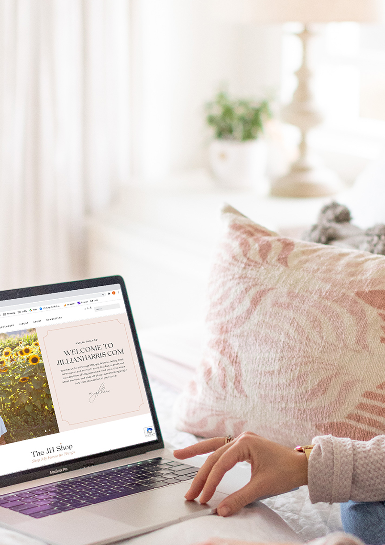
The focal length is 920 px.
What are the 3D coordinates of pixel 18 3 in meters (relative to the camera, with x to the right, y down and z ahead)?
(-0.51, -0.79, 2.76)

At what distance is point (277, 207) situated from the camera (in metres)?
2.58

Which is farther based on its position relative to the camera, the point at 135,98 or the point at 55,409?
the point at 135,98

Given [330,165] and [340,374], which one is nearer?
[340,374]

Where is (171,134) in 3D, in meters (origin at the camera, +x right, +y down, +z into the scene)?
(-0.07, -0.48, 3.24)

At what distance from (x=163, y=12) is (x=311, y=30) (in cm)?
61

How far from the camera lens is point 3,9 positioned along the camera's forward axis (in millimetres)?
2731

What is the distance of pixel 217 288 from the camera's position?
1.31 m

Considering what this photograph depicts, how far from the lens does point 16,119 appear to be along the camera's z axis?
2.83 meters

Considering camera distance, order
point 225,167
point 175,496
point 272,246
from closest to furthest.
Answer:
point 175,496 < point 272,246 < point 225,167

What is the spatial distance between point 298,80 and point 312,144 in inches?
17.1

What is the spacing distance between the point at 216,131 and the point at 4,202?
69cm

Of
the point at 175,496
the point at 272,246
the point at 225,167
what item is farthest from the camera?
the point at 225,167

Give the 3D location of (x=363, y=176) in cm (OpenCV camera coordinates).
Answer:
(34, -19, 186)

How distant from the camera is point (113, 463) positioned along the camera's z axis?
1.15 meters

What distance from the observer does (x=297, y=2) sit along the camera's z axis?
7.84 feet

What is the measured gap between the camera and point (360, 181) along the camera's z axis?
73.2 inches

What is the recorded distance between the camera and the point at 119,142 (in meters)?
3.07

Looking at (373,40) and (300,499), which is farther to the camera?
(373,40)

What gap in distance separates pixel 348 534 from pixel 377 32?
2.16 metres

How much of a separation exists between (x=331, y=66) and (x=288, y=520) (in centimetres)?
217

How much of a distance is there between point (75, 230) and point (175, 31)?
76cm

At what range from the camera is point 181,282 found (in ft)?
8.50
